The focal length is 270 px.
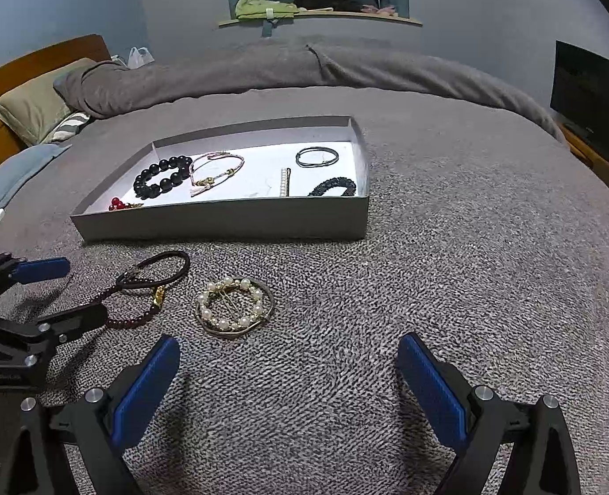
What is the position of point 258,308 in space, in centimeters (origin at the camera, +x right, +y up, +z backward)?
(-2.6, -3.5, -15.3)

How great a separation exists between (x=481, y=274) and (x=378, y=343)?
93 mm

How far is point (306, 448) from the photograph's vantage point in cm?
9.6

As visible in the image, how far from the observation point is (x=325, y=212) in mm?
179

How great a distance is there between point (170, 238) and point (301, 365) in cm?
15.4

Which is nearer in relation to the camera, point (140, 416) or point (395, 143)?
point (140, 416)

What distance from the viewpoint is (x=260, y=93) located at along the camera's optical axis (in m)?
0.615

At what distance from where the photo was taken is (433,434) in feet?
0.314

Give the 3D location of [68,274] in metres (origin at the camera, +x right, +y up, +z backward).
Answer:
(-0.223, -0.022, -0.186)

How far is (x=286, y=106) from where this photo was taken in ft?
1.602

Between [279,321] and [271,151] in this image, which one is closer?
[279,321]

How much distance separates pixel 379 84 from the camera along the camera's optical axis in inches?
23.78

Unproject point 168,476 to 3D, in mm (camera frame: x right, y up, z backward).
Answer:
(-64, -110, -84)

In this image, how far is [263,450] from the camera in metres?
0.095

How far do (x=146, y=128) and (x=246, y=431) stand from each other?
662 millimetres

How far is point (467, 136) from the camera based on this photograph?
0.361m

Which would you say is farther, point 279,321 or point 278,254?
point 278,254

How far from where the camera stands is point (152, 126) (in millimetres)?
521

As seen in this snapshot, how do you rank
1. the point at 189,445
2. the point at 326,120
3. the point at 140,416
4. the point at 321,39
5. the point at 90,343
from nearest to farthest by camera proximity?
the point at 140,416 → the point at 189,445 → the point at 90,343 → the point at 326,120 → the point at 321,39

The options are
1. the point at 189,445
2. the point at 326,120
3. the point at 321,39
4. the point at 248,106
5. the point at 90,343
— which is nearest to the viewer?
the point at 189,445

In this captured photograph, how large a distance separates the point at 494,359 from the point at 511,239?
0.383 ft

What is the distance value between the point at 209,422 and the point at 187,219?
0.144 m

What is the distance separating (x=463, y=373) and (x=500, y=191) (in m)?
0.218
